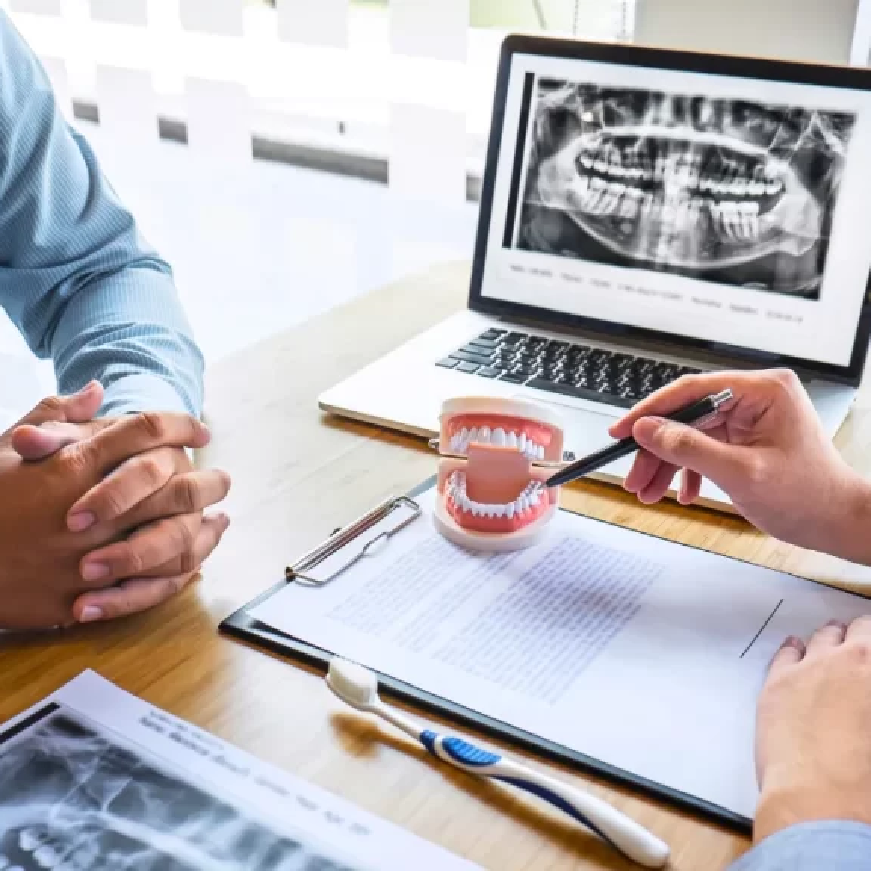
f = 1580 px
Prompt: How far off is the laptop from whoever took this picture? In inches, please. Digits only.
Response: 43.1

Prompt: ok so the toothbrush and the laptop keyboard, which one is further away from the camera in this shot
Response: laptop keyboard

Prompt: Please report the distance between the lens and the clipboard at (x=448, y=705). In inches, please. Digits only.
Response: 29.0

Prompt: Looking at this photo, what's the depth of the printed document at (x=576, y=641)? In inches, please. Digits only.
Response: 30.8

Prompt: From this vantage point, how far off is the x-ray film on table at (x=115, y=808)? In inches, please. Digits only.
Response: 26.7

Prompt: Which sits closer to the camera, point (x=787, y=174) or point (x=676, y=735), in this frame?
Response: point (x=676, y=735)

